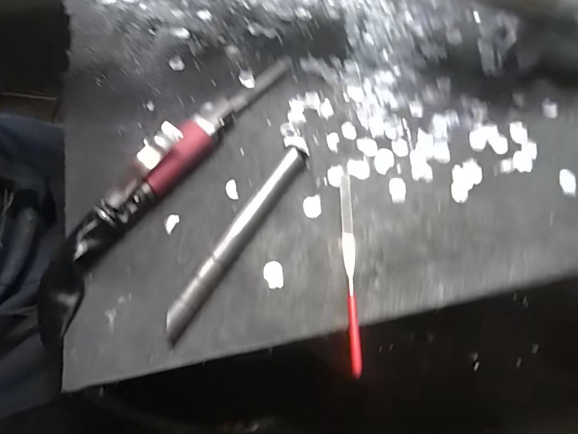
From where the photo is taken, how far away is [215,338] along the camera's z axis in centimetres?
30.8

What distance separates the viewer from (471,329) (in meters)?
1.07

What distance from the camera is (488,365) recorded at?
3.509 feet

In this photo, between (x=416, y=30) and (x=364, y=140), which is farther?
(x=416, y=30)

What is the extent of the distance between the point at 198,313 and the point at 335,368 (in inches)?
33.51

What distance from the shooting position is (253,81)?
1.421ft

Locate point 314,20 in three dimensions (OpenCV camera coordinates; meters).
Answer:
(0.031, -0.237, 0.483)

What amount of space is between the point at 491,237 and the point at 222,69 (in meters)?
0.32

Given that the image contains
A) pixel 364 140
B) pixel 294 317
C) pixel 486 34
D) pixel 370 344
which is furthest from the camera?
pixel 370 344

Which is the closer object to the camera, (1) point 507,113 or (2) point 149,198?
(2) point 149,198

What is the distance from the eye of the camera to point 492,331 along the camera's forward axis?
1096 mm

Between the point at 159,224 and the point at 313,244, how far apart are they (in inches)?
5.41

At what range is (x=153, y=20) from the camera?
0.48 m

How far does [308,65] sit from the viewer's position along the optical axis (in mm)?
446

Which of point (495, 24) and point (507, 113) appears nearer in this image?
point (507, 113)

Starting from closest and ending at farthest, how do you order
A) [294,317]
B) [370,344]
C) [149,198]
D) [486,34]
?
[294,317], [149,198], [486,34], [370,344]

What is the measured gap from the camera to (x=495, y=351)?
1082 millimetres

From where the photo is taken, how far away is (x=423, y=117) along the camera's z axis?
1.346 feet

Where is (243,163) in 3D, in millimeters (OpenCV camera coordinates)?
(-44, -51, 385)

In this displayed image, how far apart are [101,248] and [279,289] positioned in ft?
0.50

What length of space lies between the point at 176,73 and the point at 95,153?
0.12m

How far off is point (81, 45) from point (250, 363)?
898 mm

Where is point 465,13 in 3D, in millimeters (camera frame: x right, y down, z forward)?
(214, -247, 486)
